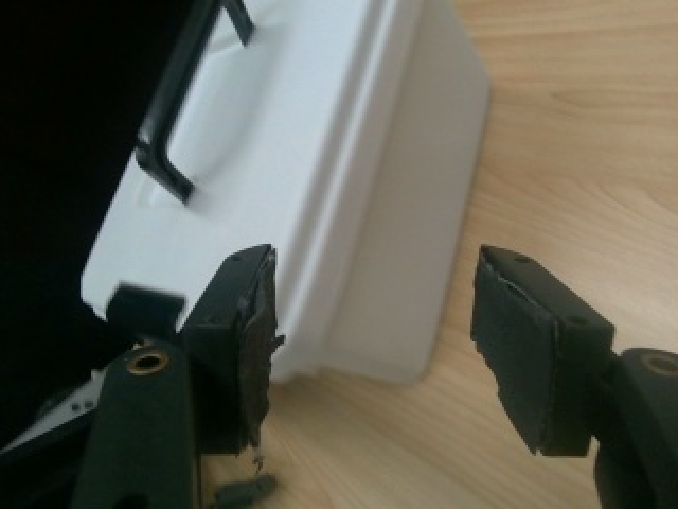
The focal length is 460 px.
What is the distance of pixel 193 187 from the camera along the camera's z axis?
0.24 metres

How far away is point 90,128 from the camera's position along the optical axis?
1069mm

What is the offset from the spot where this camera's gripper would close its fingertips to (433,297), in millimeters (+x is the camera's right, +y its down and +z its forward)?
(47, 19, 158)

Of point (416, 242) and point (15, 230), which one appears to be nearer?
point (416, 242)

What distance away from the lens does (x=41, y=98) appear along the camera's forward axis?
1.00 m

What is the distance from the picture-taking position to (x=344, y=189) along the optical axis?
189mm

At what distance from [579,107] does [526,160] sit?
42mm

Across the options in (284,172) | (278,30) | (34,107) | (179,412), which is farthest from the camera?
(34,107)

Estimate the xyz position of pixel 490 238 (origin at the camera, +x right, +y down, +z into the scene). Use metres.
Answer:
(0.093, -0.010, 0.282)

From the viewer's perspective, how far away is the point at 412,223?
24.0 centimetres

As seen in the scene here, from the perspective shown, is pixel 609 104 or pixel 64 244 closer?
pixel 609 104

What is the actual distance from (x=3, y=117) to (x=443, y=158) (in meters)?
1.07

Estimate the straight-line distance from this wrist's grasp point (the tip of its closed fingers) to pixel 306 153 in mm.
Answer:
96

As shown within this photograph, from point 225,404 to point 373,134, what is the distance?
5.93 inches

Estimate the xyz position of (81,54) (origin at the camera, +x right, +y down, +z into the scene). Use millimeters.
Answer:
(-582, -453, 1030)

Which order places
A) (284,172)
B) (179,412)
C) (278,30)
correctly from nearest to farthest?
(179,412) < (284,172) < (278,30)

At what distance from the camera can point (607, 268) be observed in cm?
23.6

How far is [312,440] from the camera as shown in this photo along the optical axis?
12.26 inches

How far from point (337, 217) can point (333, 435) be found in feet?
0.58

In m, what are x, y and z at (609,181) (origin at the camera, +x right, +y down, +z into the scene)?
(0.147, -0.040, 0.250)

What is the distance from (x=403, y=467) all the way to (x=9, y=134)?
109.9cm

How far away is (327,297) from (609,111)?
204mm

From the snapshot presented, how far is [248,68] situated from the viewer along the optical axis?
0.809 ft

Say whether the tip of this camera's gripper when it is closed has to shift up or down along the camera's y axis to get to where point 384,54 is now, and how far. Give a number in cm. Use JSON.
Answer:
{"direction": "up", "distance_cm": 9.5}

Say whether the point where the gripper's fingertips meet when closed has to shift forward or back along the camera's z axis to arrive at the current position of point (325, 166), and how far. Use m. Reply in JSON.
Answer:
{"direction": "forward", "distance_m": 0.076}

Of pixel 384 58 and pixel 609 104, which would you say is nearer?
pixel 384 58

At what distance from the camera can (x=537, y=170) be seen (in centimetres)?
27.8
